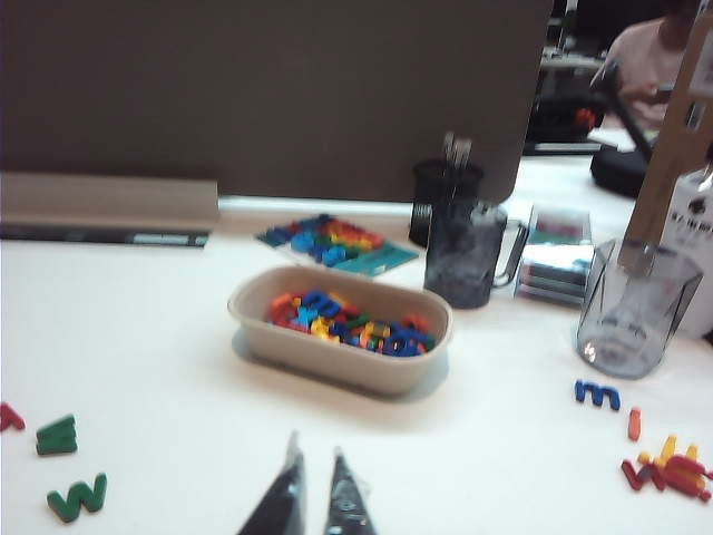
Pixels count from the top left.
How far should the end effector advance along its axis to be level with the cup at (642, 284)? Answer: 11 inches
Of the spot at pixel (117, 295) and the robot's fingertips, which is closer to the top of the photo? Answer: The spot at pixel (117, 295)
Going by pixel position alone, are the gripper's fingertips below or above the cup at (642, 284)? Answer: Below
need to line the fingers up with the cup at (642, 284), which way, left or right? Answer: Right
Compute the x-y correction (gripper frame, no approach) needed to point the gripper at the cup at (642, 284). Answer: Right 9 inches, down 6 inches
